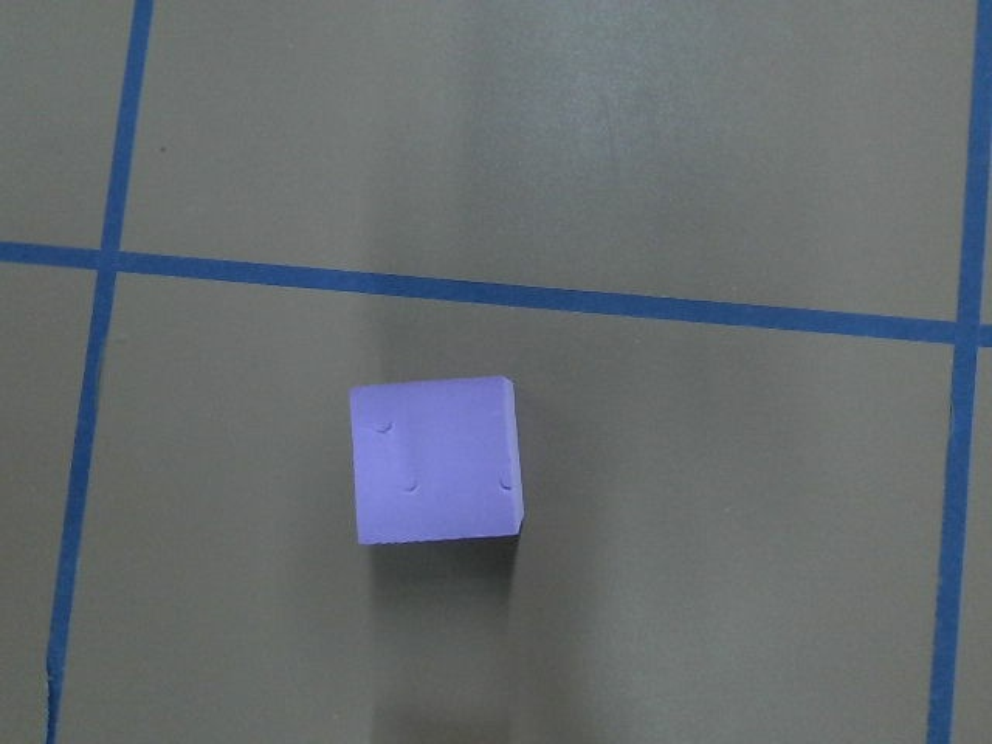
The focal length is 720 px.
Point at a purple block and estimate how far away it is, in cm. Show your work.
Pixel: (436, 442)
Edge pixels: (431, 382), (441, 538)
Apparent span = sqrt((441 - 431)^2 + (538 - 382)^2) = 156 px
Actual span: about 5.9 cm
Distance = focal length * actual span / apparent span = 720 * 5.9 / 156 = 27.2 cm
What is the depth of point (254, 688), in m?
0.333
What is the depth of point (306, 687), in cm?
33.1
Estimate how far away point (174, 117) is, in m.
0.354
